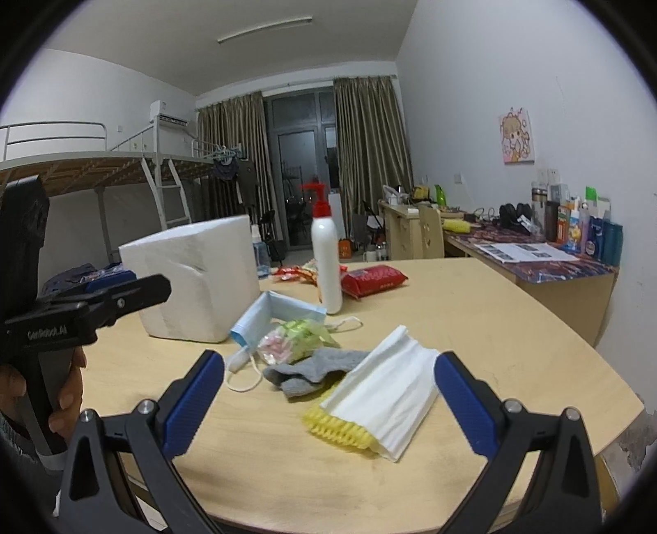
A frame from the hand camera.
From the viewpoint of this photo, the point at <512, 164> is 103.7cm away.
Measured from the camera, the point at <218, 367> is 10.0cm away.
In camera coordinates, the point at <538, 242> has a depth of 69.7cm.
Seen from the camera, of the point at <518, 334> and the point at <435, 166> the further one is the point at <435, 166>.
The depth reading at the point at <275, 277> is 58.6cm.
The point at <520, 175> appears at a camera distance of 98.3cm.
